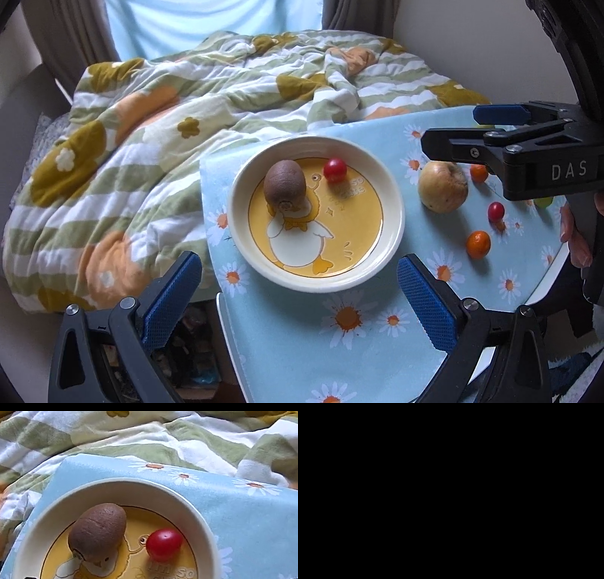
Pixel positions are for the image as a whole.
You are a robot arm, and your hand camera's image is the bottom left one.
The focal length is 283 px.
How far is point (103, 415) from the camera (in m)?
0.65
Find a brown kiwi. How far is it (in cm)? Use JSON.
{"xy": [97, 529], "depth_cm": 25.8}
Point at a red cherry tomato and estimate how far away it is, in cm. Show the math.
Location: (163, 544)
Edges: (153, 560), (173, 528)
Size in pixels = sqrt((173 - 153)**2 + (560 - 528)**2) = 38 px
True size ~ 3.5 cm
Distance from the camera = focal length * true size / size in pixels = 283 * 3.5 / 38 = 26.1 cm
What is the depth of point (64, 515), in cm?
29.5
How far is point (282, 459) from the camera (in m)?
0.46
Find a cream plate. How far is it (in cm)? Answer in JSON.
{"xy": [209, 556], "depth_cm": 24.3}
